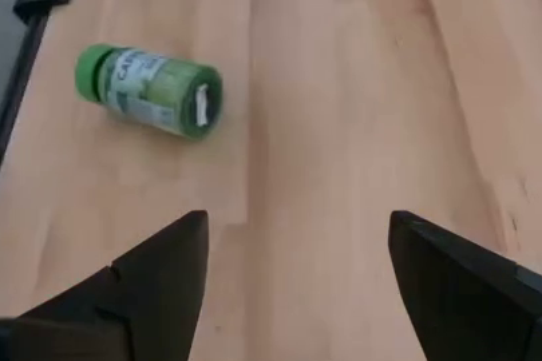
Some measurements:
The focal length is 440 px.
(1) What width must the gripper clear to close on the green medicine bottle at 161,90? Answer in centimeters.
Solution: 4.4 centimeters.
